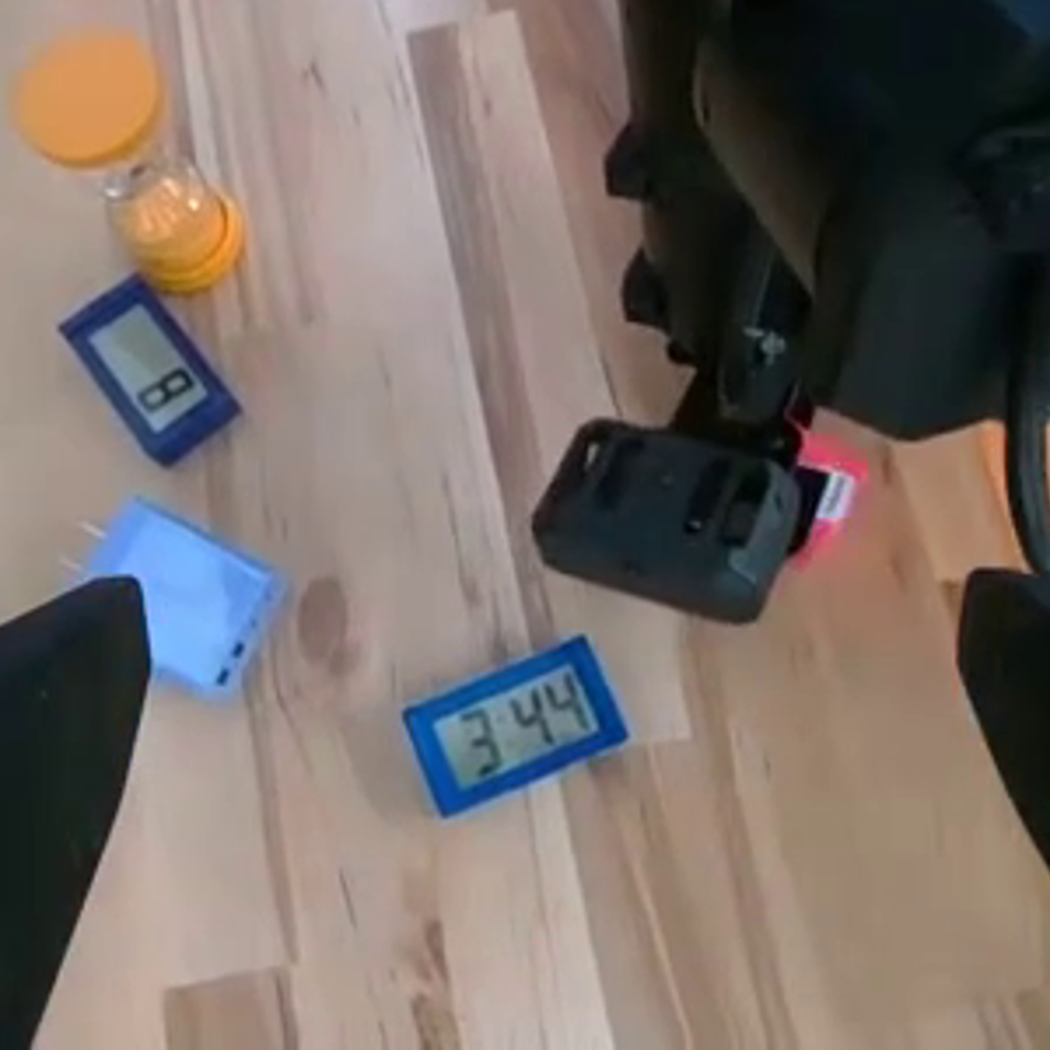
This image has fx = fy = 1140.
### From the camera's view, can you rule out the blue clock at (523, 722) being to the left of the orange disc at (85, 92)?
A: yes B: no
A

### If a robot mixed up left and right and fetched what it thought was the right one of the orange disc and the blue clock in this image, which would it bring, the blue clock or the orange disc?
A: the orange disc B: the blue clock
A

